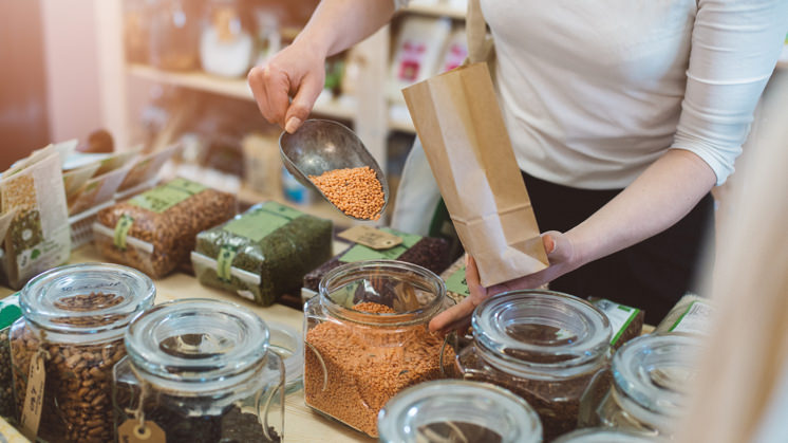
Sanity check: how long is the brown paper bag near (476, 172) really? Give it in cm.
20cm
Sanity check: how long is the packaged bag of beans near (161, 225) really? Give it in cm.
19cm
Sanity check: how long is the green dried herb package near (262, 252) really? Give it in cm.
17cm
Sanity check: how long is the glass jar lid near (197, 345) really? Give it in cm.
13cm
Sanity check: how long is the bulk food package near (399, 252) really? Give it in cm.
18cm
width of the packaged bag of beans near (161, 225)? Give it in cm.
10cm
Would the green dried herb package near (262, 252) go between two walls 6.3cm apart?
no
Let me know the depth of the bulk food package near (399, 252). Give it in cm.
137cm
